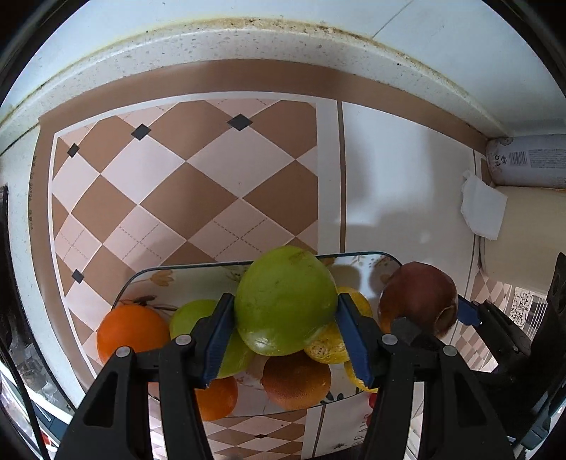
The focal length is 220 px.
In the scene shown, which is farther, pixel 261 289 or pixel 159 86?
pixel 159 86

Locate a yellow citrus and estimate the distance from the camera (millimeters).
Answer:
[327,345], 121 millimeters

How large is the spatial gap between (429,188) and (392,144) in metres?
0.064

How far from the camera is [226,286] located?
0.482 feet

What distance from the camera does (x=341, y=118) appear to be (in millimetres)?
159

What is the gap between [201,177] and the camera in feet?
0.481

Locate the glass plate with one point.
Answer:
(149, 280)

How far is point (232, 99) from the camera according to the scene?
140 millimetres

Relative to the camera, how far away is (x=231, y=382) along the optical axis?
0.453 ft

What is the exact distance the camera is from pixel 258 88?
0.142m

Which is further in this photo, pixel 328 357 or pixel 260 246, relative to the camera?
pixel 260 246

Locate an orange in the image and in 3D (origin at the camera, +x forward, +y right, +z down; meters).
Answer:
[133,333], at (0.099, -0.092, 0.057)

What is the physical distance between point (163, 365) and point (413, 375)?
87 mm

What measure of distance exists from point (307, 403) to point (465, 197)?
10.83 inches

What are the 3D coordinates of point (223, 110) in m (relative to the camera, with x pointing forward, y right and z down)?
(0.141, -0.047, -0.100)

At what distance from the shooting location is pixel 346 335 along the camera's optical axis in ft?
0.314

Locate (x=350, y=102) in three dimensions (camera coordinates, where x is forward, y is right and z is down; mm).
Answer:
(158, 59, -123)

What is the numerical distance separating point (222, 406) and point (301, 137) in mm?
218

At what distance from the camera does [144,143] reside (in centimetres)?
13.2

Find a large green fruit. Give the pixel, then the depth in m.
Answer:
[285,301], 0.095 m

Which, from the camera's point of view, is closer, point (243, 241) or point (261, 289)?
point (261, 289)
